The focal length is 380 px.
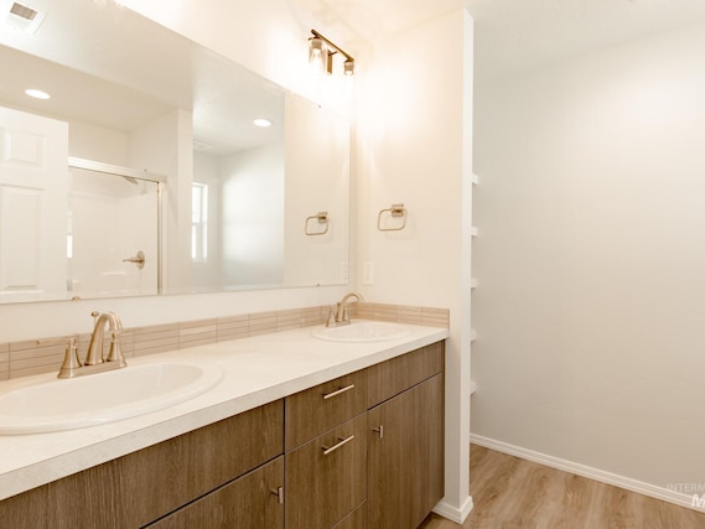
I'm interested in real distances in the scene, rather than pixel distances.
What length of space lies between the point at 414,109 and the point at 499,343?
1566 mm

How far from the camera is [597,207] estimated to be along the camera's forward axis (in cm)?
214

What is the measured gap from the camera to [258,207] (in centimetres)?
174

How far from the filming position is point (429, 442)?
1701mm

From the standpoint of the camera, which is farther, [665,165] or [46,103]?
[665,165]

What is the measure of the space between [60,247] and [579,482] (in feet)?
8.74

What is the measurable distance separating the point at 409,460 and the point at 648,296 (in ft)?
5.12

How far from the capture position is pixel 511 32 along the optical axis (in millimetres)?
2006

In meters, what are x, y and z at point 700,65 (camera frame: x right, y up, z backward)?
(1.76, 1.01, -1.87)

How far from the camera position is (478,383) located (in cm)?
257

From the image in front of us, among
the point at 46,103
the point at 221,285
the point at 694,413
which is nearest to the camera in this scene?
the point at 46,103

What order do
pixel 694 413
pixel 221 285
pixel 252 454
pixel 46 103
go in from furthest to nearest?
pixel 694 413
pixel 221 285
pixel 46 103
pixel 252 454

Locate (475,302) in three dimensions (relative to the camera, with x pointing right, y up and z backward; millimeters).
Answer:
(848, -264, -2584)

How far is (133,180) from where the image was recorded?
4.26 feet

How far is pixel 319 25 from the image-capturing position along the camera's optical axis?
1989mm

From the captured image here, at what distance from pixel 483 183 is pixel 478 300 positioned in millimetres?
791

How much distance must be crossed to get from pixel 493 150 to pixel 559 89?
49 centimetres

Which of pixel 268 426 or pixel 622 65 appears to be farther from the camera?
pixel 622 65

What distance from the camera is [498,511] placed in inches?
72.9

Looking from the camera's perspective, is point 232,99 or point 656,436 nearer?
point 232,99

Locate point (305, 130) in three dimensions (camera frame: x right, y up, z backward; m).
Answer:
(-0.24, 0.70, -1.97)

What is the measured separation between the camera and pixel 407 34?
6.62ft

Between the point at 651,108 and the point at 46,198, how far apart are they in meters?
2.71
